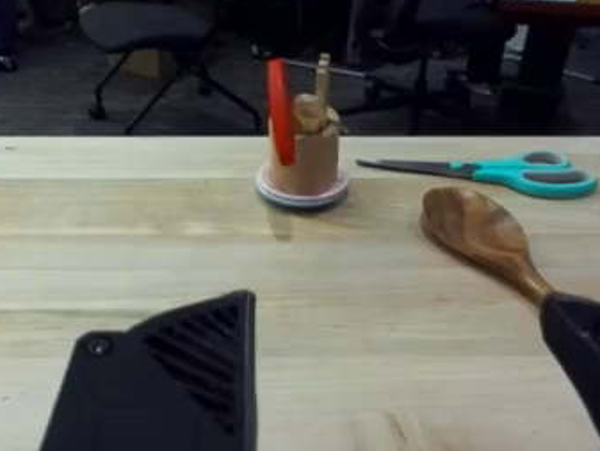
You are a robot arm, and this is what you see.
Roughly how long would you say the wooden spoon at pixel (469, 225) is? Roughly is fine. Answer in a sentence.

It's 10 cm long.

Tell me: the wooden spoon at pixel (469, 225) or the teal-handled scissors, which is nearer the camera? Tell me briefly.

Looks like the wooden spoon.

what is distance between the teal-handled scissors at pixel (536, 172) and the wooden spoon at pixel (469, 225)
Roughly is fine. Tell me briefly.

Around 13 cm, point to point.

